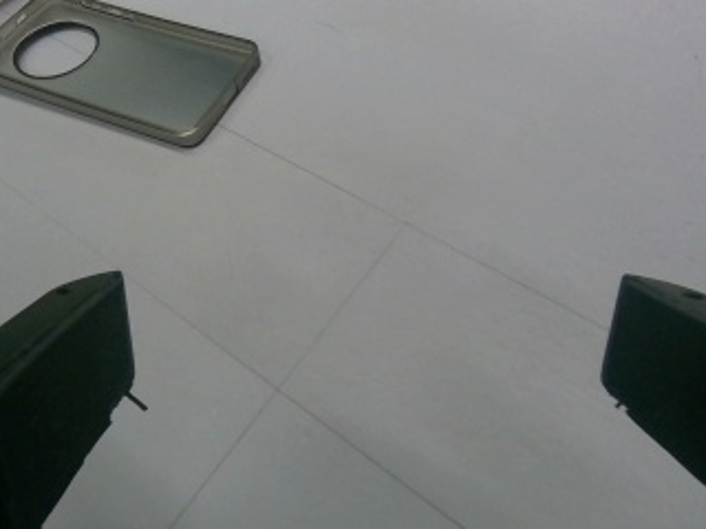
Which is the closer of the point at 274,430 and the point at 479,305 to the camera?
the point at 274,430

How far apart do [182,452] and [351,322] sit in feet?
0.268

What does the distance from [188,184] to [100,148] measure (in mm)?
59

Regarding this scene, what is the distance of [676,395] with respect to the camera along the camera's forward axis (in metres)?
0.082

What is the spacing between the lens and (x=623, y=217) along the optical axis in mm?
219

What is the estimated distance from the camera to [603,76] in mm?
262

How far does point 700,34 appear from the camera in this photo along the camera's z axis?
276mm

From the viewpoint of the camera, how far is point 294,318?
0.198 m

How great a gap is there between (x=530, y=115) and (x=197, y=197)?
173 mm

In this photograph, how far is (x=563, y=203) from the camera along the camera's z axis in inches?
8.77

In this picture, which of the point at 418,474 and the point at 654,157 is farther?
the point at 654,157

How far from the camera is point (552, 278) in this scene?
20.5cm

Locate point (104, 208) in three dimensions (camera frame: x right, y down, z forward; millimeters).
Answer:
(-123, -28, 229)

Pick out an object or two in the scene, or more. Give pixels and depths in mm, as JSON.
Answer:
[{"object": "phone case", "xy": [120, 71], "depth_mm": 275}]

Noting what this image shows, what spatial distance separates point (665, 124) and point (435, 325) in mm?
159

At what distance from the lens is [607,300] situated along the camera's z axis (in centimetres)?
19.9

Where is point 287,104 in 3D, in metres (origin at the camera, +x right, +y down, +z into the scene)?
(-0.036, -0.087, 0.259)

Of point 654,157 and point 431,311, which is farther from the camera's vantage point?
point 654,157
